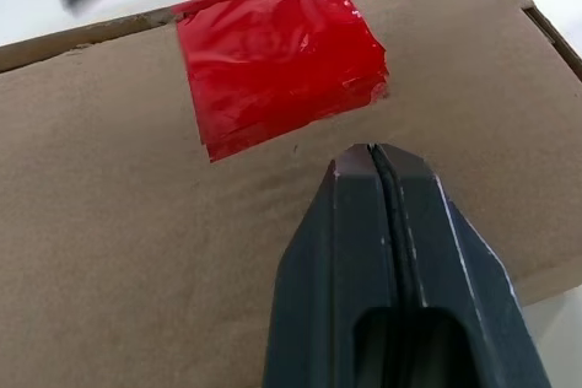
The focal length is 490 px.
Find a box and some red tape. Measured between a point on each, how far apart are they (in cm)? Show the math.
Box: pixel (112, 256), depth ≈ 9.6 cm
Red tape: pixel (281, 53), depth ≈ 12.5 cm
Offset in the image plane ≈ 5.4 cm
Depth offset = 12.5 - 9.6 = 2.9 cm
Total distance = √(offset in the image plane² + depth offset²) = √(5.4² + 2.9²) = 6.1 cm
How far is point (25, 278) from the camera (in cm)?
9.5
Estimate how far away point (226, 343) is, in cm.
8.5
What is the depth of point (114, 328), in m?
0.09
